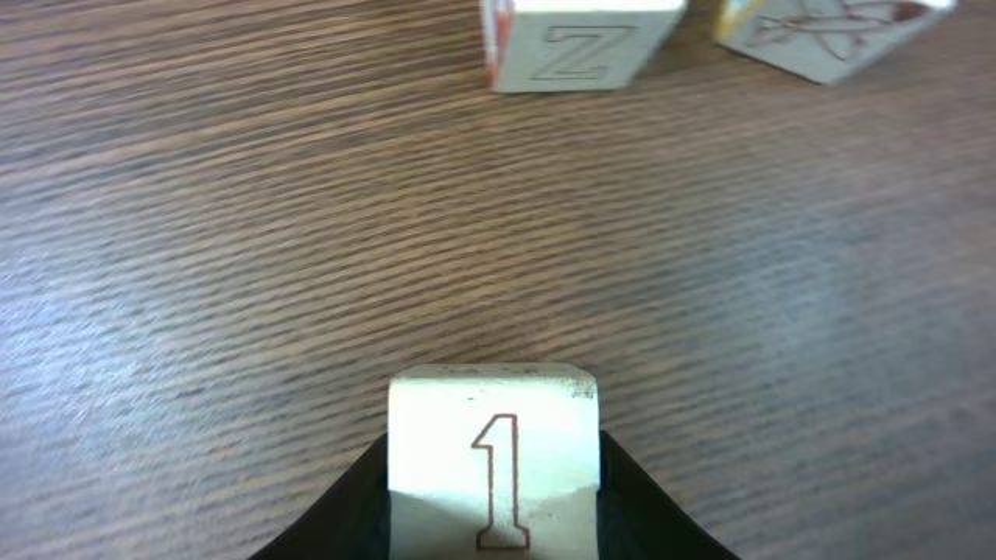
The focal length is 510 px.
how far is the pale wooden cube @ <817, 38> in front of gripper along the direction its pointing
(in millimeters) 50 mm
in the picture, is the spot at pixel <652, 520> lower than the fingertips yes
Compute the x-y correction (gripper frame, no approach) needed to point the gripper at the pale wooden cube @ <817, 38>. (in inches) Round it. 3 in to the right, 3 in up
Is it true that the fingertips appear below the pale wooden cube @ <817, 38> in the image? yes
